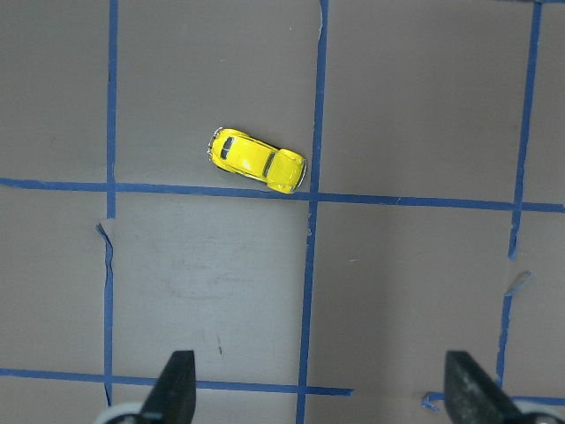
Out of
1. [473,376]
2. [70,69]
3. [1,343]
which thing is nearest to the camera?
[473,376]

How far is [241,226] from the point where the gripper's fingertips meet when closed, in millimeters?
339

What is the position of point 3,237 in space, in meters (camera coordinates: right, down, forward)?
(-0.342, 0.031, 0.492)

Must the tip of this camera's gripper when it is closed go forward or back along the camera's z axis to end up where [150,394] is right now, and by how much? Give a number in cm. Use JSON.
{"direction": "back", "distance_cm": 4.3}

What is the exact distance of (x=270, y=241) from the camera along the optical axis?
1.613ft

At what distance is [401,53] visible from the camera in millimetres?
469

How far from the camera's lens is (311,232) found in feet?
1.608

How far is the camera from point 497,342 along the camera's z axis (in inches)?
19.66

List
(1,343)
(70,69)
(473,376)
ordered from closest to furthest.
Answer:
(473,376)
(70,69)
(1,343)

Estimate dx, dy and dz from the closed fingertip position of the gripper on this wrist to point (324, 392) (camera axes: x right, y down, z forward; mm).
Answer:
(35, 167, 347)

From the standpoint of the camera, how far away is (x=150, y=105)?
47.7 centimetres

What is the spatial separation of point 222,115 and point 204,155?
5.2 cm

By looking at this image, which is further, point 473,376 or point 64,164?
point 64,164

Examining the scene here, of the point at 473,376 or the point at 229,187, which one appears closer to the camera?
the point at 473,376

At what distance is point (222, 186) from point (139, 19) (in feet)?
0.697

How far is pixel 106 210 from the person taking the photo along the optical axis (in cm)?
48.8

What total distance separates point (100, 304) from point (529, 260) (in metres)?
0.523

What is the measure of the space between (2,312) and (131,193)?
221mm

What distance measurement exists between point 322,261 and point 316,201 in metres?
0.072

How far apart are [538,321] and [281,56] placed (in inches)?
17.52

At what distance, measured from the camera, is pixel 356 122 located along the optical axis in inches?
18.80

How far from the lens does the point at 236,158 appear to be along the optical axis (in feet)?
1.469

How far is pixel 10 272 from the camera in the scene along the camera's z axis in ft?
1.627

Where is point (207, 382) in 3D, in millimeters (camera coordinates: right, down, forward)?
(-98, 212, 507)

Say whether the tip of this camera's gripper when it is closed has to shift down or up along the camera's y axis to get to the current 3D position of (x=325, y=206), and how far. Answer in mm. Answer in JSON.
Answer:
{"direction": "up", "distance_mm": 64}

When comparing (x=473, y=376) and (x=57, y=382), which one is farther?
(x=57, y=382)

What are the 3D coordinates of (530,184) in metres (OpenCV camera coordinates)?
(0.288, -0.032, 0.481)
